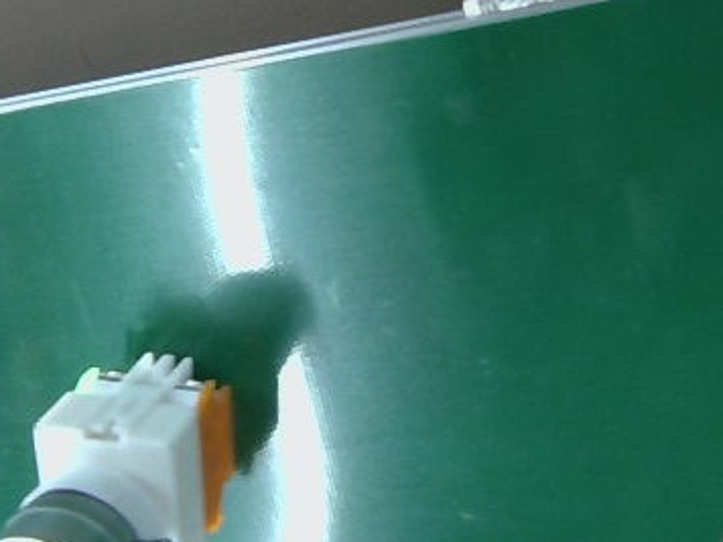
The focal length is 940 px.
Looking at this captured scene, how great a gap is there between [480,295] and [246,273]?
0.170ft

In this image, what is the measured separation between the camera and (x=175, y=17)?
0.265 m

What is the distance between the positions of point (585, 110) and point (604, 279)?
0.035 metres

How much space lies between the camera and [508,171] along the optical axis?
0.611 ft

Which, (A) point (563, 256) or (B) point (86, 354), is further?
(B) point (86, 354)

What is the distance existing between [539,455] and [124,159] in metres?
0.111

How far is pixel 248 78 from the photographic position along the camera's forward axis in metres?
0.192

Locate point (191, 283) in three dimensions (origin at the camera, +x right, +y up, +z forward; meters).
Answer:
(-0.038, -0.003, 0.213)

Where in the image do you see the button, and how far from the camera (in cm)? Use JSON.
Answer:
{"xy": [116, 504], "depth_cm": 19.9}

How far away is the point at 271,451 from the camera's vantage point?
223 millimetres

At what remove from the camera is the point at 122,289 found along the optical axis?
21.8 centimetres

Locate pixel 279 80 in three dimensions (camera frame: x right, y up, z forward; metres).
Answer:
(-0.017, 0.039, 0.190)

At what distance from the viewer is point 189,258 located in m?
0.211

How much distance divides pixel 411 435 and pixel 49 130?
0.346ft

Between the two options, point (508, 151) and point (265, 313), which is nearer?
point (508, 151)

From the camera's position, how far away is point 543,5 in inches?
6.83

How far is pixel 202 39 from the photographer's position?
26.6 cm
